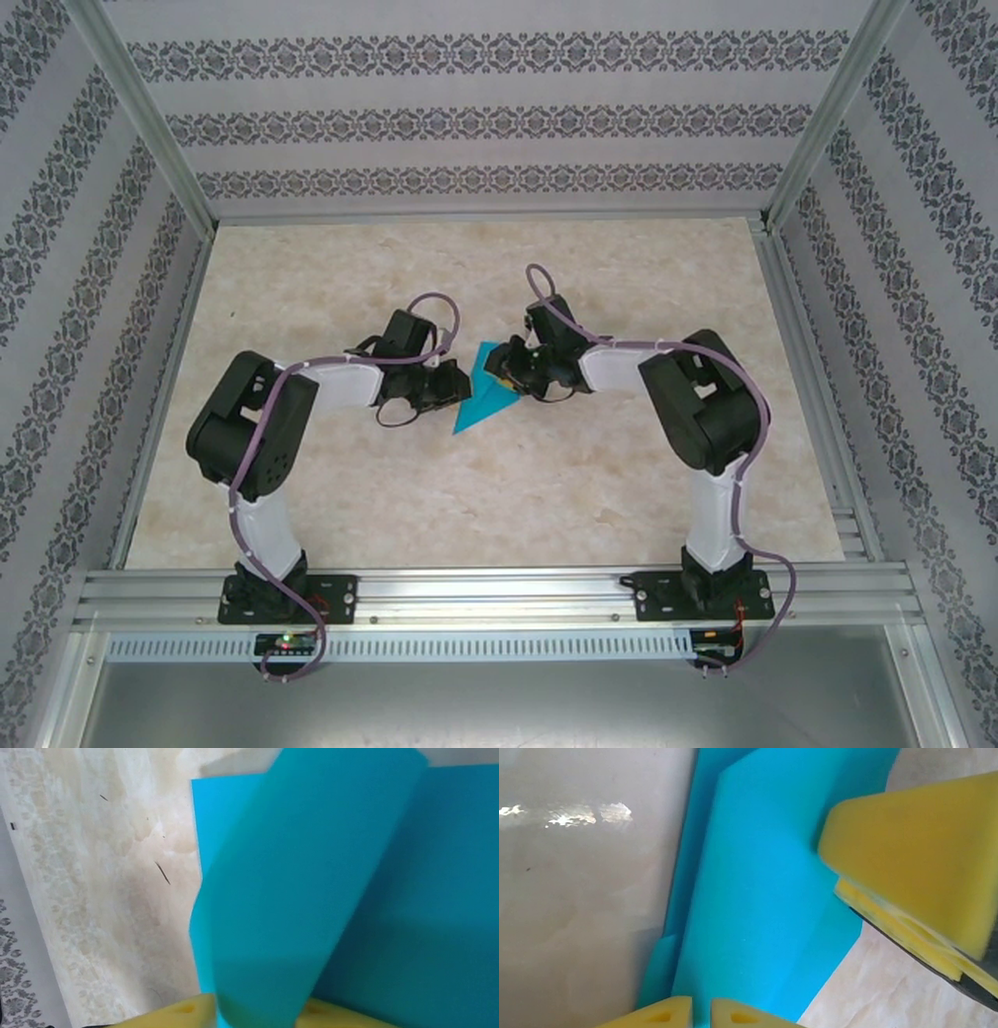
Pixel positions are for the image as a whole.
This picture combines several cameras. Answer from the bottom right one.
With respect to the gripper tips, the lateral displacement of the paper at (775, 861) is 2.1 cm to the right.
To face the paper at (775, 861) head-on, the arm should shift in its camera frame up.
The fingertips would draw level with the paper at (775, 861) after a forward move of 3.5 cm.
